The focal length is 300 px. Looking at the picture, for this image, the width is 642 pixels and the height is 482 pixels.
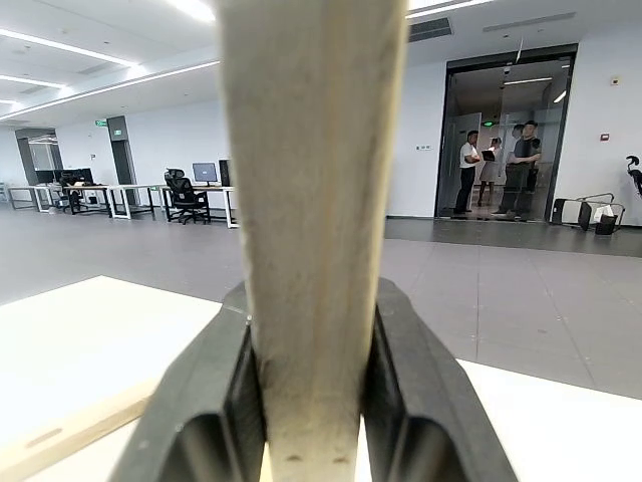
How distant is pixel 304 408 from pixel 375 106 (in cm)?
6.0

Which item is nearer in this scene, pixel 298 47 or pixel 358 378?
pixel 298 47

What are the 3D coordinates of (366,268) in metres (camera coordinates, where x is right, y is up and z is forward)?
(0.009, -0.002, 0.055)

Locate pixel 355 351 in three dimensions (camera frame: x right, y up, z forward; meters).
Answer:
(0.007, -0.019, 0.061)

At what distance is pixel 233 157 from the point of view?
0.048 metres

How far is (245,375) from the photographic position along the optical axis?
0.186ft

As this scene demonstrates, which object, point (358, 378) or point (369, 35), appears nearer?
point (369, 35)

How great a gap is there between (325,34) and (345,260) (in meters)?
0.033

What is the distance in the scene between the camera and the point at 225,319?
2.58 inches

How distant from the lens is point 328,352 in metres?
0.061

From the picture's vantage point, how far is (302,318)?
0.189 ft

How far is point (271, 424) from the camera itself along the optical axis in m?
0.068

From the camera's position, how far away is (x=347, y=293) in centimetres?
5.6

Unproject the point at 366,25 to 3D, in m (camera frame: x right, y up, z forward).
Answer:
(0.006, 0.031, 0.040)

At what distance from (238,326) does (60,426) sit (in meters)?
0.365

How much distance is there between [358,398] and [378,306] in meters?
0.020

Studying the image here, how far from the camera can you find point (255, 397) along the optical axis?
62mm

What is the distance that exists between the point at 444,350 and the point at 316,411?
0.031m

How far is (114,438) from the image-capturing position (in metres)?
0.302
